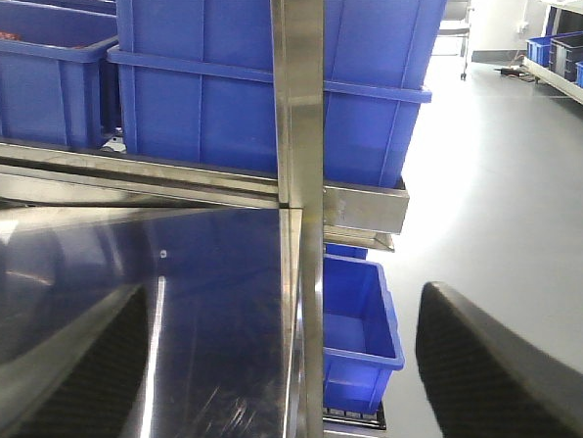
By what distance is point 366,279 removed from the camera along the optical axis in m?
1.44

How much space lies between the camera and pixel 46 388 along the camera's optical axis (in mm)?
74

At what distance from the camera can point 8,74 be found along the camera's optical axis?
706 millimetres

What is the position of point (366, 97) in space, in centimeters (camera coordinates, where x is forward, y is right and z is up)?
(72.5, 11.3, 18.3)

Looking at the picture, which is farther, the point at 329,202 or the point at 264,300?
the point at 329,202

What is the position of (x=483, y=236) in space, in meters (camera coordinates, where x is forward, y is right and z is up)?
(2.352, 0.920, -0.083)

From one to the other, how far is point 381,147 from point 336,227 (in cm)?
15.1

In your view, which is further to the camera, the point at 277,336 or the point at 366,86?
the point at 366,86

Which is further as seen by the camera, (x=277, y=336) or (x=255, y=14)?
(x=255, y=14)

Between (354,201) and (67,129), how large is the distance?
464 mm

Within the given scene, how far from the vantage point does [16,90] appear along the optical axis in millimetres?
718

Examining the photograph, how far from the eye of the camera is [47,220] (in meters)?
0.70

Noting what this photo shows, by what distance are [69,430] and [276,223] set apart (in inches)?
23.69

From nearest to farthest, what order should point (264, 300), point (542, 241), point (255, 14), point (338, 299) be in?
point (264, 300) → point (255, 14) → point (338, 299) → point (542, 241)

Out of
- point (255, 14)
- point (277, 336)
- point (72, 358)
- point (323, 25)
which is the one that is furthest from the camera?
point (255, 14)

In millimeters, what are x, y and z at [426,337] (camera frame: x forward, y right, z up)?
(116, 32, -28)

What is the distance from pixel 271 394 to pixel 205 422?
59 mm

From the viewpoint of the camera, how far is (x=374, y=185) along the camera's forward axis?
0.80 meters

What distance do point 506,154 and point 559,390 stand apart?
3.48 m

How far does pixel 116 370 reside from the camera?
0.10 meters

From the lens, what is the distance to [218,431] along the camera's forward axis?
38.9 centimetres

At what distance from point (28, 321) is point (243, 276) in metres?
0.23

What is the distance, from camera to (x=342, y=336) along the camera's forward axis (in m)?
1.40
